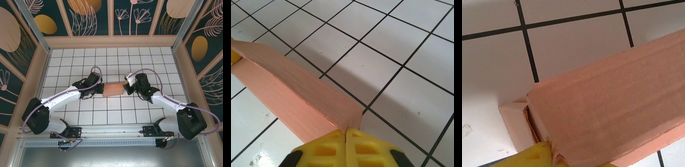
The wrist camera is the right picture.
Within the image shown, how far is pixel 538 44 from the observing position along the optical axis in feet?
0.66

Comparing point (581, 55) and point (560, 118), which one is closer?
point (560, 118)

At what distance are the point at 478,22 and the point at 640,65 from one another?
5.24 inches

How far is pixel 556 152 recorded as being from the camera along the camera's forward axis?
8.2 cm

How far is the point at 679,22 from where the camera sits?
0.858 ft

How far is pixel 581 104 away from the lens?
96 millimetres

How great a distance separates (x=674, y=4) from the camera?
10.24 inches

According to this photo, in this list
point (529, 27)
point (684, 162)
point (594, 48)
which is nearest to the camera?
point (529, 27)

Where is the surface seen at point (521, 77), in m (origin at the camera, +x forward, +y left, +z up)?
(0.194, 0.042, 0.005)

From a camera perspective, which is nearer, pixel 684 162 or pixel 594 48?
pixel 594 48

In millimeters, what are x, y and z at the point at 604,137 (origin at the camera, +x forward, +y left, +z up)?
(88, -11, -19)

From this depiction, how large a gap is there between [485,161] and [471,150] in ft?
0.04

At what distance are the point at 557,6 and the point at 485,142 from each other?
127 millimetres

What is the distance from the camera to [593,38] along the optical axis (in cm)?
22.1

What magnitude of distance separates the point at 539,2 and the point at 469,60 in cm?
7.8

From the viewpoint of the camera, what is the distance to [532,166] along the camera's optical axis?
0.244 feet

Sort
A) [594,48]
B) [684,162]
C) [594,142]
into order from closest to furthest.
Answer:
[594,142], [594,48], [684,162]

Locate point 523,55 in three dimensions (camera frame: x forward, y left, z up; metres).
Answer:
(0.195, 0.041, 0.023)

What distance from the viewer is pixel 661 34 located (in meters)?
0.25

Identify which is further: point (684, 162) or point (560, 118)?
point (684, 162)

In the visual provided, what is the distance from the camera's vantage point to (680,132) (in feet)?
0.34

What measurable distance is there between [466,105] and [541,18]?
0.09 metres
